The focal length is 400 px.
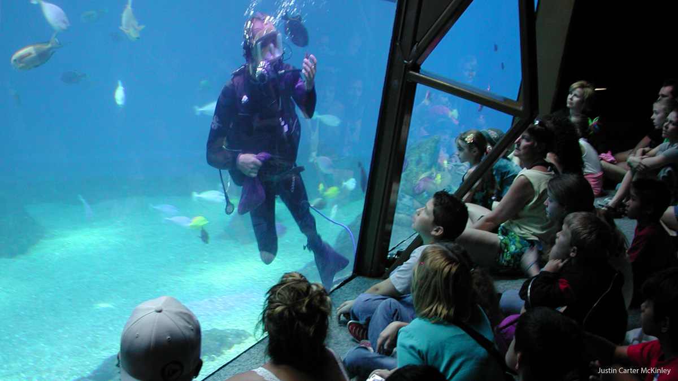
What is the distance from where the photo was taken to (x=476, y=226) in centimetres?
306

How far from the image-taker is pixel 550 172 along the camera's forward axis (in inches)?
112

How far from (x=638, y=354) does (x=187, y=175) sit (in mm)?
15974

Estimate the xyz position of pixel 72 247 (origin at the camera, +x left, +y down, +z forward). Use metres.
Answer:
(3.97, 0.85, 5.99)

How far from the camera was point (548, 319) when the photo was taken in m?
1.21

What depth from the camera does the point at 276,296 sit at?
1.16 meters

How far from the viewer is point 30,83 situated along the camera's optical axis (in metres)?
26.4

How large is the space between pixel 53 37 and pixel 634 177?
5.32 meters

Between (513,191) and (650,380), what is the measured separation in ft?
5.54

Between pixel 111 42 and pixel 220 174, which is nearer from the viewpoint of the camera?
pixel 220 174

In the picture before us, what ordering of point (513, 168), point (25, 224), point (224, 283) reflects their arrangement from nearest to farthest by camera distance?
point (513, 168), point (224, 283), point (25, 224)

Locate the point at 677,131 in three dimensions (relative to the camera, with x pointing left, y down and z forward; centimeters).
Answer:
(-293, -51, 349)

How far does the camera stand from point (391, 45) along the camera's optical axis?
2.84 meters

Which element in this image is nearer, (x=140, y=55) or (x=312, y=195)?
(x=312, y=195)

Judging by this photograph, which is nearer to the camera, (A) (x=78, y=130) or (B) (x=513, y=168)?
(B) (x=513, y=168)

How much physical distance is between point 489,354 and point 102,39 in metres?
37.5

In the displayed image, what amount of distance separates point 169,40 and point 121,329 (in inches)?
1333

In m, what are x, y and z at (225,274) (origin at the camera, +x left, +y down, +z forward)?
(1.29, 0.95, 4.54)

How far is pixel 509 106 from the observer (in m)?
2.77

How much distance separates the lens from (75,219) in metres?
10.3

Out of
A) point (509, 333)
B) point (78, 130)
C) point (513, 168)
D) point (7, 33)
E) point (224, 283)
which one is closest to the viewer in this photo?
point (509, 333)

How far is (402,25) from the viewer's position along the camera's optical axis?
2.76 m

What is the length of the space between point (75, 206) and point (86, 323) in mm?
10822
